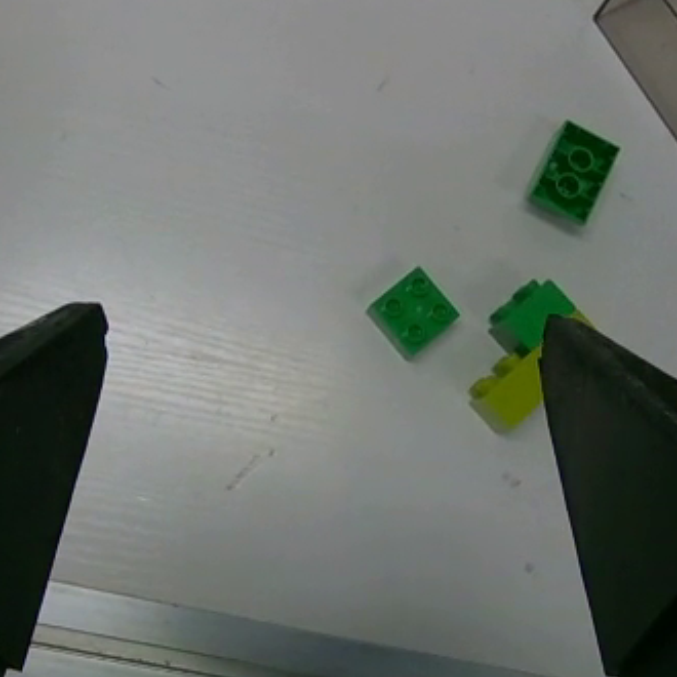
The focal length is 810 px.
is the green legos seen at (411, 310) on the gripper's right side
yes
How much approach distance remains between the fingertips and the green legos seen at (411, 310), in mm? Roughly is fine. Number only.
136
